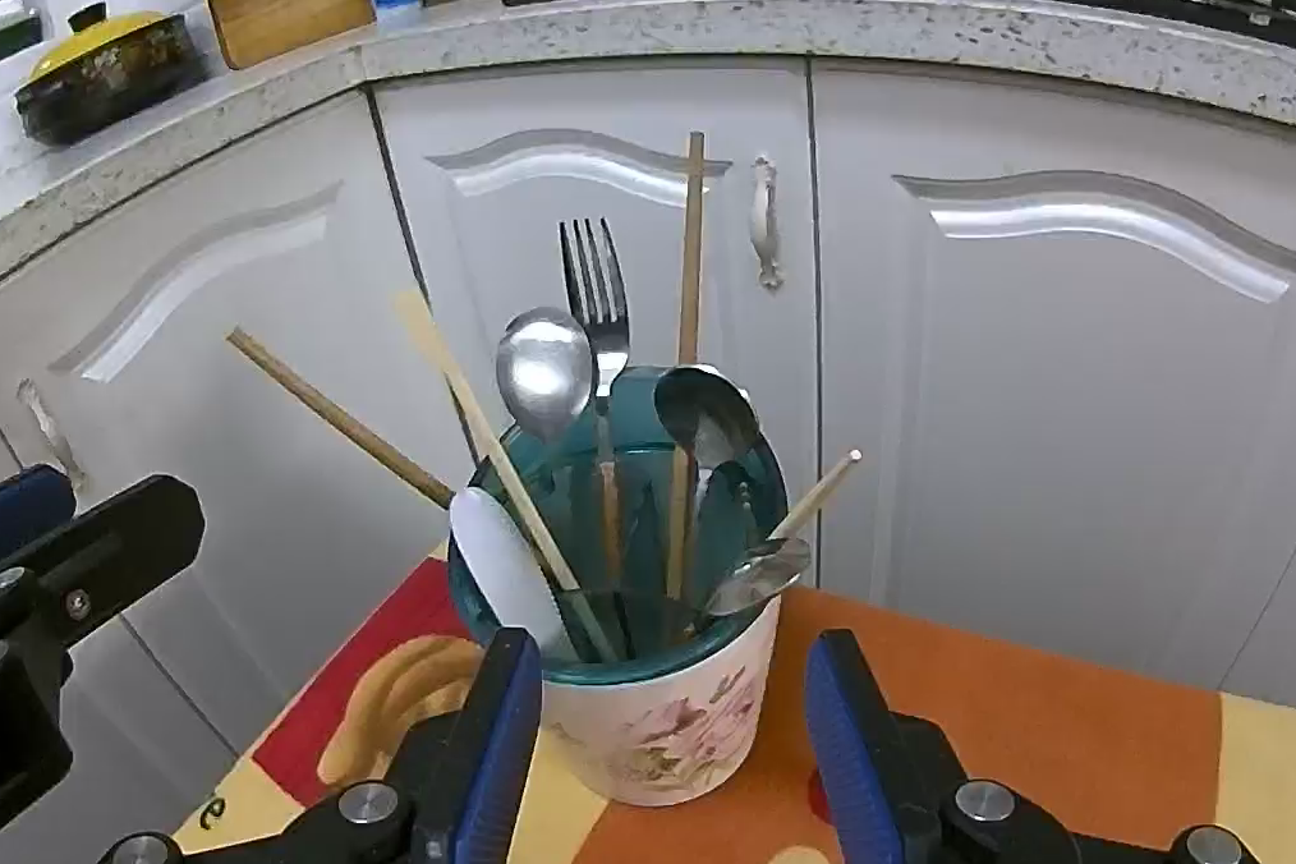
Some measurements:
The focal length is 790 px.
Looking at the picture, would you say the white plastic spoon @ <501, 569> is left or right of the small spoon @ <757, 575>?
Left

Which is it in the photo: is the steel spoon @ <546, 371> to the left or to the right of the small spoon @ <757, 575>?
Left

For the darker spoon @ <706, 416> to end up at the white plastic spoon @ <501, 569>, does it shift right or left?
Left

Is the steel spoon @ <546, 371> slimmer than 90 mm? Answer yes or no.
Yes

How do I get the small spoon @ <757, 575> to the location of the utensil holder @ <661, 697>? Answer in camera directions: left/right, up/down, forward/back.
Left 26 mm, down 44 mm, forward 33 mm

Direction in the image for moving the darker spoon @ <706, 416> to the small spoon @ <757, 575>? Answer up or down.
Down

